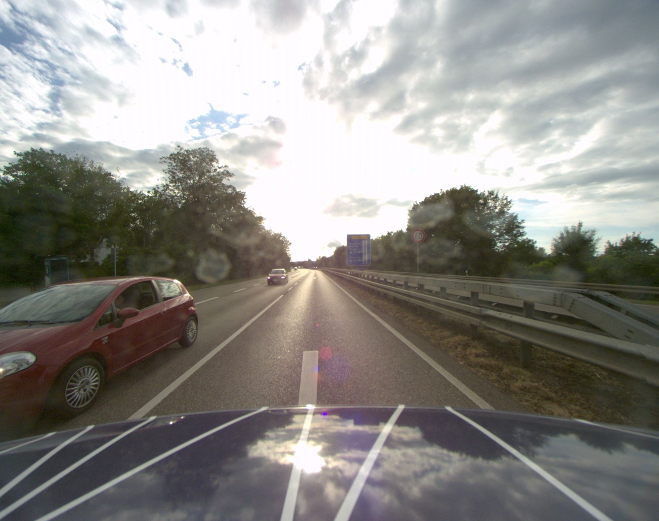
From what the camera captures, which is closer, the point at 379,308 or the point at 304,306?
the point at 379,308

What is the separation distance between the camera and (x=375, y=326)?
23.2 ft

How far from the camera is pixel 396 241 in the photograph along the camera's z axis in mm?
56380

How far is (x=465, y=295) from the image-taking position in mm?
5261

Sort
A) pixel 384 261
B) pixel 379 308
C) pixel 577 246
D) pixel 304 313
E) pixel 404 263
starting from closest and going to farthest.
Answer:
pixel 304 313 < pixel 379 308 < pixel 577 246 < pixel 404 263 < pixel 384 261

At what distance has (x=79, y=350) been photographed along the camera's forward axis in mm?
2689

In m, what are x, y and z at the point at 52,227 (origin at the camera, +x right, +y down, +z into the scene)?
(-27.68, -3.28, 24.83)

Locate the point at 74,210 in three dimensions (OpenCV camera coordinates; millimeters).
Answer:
(-27877, -5460, 27331)

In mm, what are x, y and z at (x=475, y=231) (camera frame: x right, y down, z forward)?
(15916, -3120, 30450)

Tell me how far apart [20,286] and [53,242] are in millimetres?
5805

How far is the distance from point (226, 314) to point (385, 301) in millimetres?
6716

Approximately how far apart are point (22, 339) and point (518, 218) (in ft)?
125

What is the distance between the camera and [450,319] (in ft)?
17.7

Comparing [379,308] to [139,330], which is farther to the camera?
[379,308]

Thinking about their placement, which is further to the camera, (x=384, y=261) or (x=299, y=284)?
(x=384, y=261)

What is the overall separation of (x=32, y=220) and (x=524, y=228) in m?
52.0

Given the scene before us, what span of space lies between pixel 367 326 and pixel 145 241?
5369 cm

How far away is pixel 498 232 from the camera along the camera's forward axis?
29.9 m

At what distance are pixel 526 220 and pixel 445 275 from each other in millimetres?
10506

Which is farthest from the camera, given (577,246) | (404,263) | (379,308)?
(404,263)

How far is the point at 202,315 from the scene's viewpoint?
9.43m

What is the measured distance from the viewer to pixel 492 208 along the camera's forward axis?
111ft

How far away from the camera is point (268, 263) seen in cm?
7547
